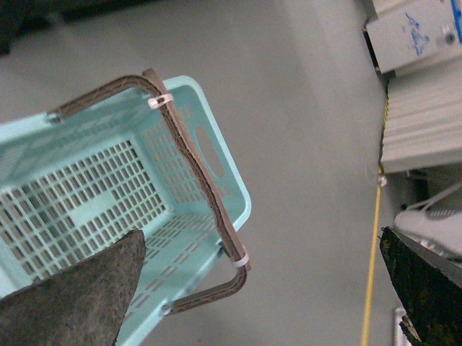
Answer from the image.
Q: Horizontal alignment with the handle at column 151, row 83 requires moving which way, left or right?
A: left
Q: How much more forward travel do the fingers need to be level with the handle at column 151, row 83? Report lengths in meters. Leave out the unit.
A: 0.237
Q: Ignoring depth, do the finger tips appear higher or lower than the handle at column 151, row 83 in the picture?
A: lower
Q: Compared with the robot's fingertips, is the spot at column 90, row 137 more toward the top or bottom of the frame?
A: top
